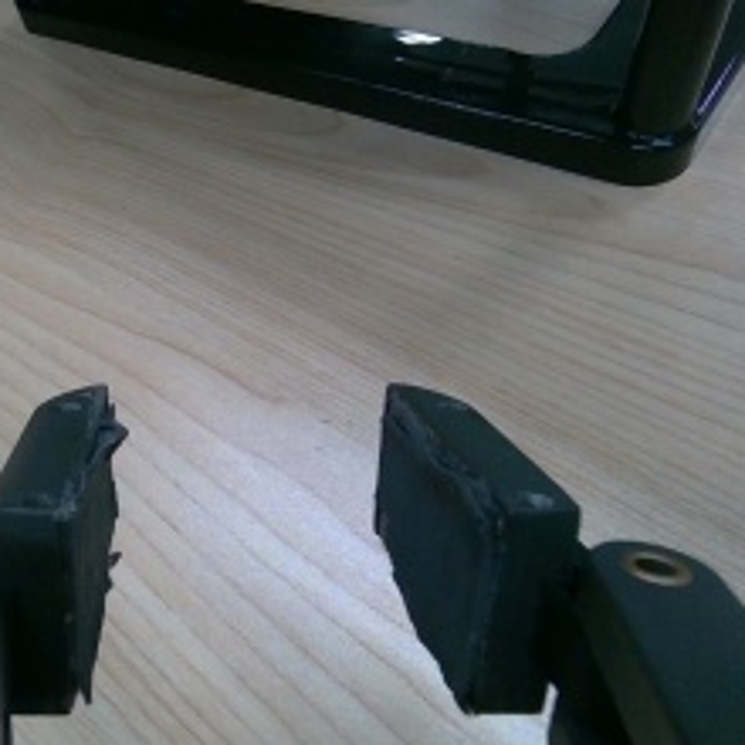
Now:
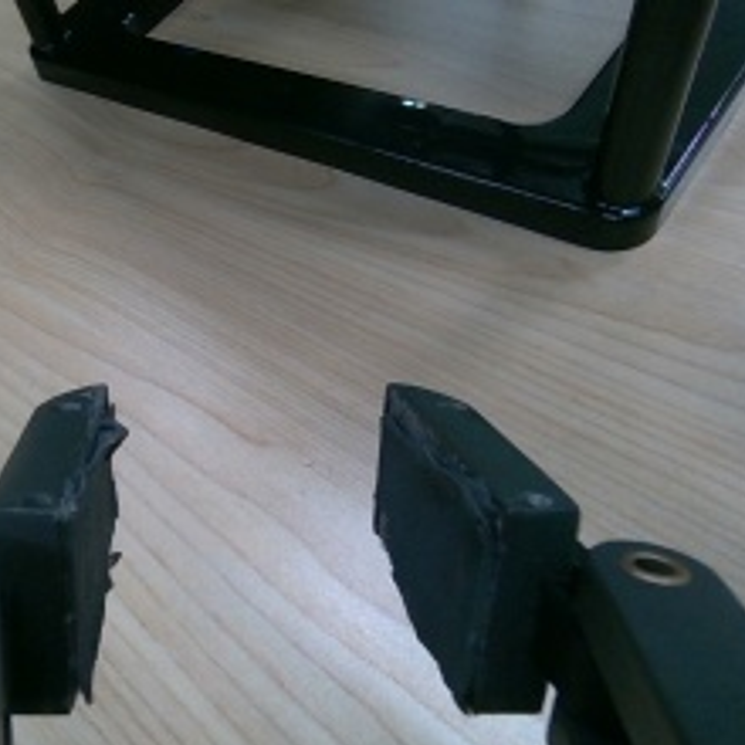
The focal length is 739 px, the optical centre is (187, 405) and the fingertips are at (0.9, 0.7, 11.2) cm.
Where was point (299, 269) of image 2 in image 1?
[309, 217]
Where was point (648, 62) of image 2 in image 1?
out of view
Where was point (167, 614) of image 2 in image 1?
[182, 581]
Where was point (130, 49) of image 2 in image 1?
out of view
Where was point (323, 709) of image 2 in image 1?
[351, 675]
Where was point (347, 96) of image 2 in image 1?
[356, 34]
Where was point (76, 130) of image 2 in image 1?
[68, 83]
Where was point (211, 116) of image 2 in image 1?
[209, 63]
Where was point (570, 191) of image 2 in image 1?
[597, 123]
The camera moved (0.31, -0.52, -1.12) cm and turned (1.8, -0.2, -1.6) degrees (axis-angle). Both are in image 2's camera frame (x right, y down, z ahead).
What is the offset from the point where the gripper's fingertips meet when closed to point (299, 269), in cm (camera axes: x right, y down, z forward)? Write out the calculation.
Match in image 1: (309, 217)
Lens distortion: small
With the camera's turn undone = (309, 217) rotated by (-1.8, 0.2, 1.6) degrees = (316, 245)
Shift in y = 245 − 269 = -24 px
Pixels from centre = 245 − 405 = -160 px
Depth = (focal length × move down − pixels from centre × move ahead) / shift = (739 × (-0.52) − (-160) × (-1.12)) / (-24) = (-384.28 − 179.2) / (-24) = -563.48 / (-24) = 23.5 cm
Right of the camera = (x − centre x) × depth / focal length = (299 − 187) × 23.5 / 739 = 3.6 cm
Down from the camera = (y − centre y) × depth / focal length = (269 − 405) × 23.5 / 739 = -4.3 cm
Offset = (right, down, depth) − fingertips = (3.6, -4.3, 23.5) − (0.9, 0.7, 11.2) = (2.7, -5.0, 12.3) cm
Would closing now pinch that exact spot? no
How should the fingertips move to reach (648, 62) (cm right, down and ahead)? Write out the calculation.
Match in image 1: out of view, so can't triangulate
Depth ≈ 16.9 cm
Right of the camera ≈ 10.7 cm
Down from the camera ≈ -7.9 cm
Offset = (right, down, depth) − fingertips = (10.7, -7.9, 16.9) − (0.9, 0.7, 11.2) = (9.8, -8.6, 5.7) cm
Would closing now pinch that exact spot? no
